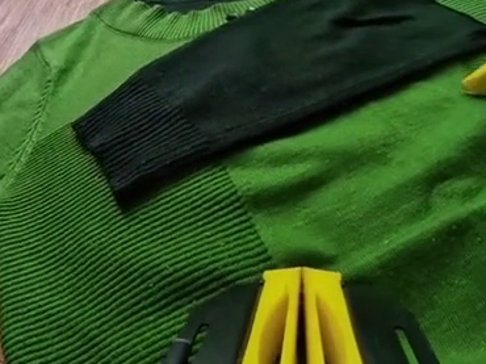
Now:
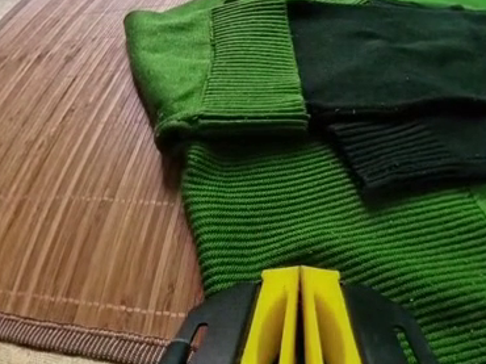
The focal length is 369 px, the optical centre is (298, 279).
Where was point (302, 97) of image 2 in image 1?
[76, 129]
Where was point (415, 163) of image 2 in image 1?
[162, 156]
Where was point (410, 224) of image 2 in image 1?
[158, 213]
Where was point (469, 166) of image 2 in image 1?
[218, 139]
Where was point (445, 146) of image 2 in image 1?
[197, 128]
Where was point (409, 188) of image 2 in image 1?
[159, 180]
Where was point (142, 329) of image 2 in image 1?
out of view
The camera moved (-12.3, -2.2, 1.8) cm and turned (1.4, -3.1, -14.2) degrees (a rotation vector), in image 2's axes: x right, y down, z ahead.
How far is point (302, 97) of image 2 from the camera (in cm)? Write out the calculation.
Match in image 1: (76, 129)
Lens distortion: too large to triangulate
Depth by eye ≈ 22.4 cm
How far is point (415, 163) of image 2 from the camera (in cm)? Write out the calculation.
Match in image 1: (162, 156)
Lens distortion: too large to triangulate
Depth by eye ≈ 20.6 cm
